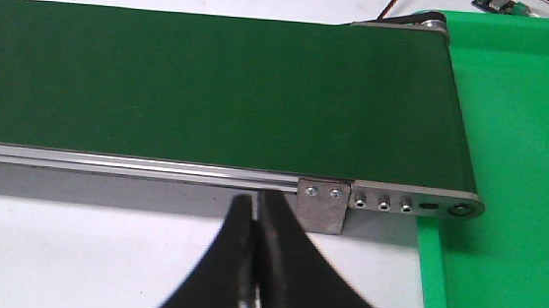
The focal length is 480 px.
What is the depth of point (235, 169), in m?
0.310
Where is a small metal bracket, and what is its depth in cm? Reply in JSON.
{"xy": [325, 207], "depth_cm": 32.2}
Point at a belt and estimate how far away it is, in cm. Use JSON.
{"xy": [199, 94], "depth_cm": 34.8}
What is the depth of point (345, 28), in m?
0.394
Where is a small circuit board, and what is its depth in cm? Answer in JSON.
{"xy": [499, 0], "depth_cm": 50.4}
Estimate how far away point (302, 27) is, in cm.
39.5
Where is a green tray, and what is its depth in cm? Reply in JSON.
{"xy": [514, 169], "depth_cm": 38.1}
